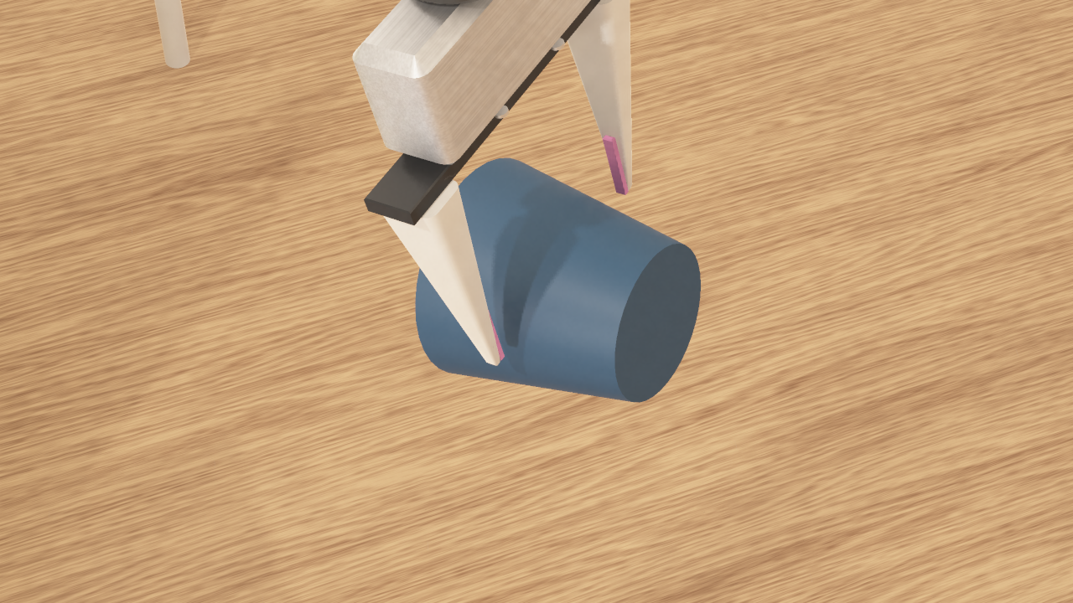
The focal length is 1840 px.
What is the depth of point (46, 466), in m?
1.729
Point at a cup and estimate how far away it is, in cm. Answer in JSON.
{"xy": [566, 291], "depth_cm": 63.4}
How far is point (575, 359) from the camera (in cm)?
63.8
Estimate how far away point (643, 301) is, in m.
0.636
